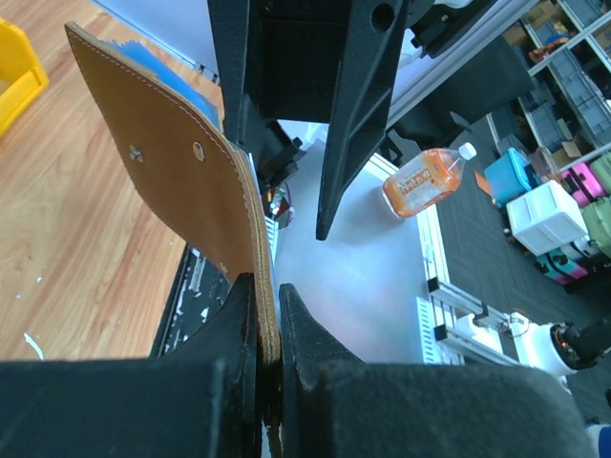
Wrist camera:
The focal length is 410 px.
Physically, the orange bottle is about 0.201 metres in length.
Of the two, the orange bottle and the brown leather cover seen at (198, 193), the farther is the orange bottle.
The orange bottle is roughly 0.102 metres across.
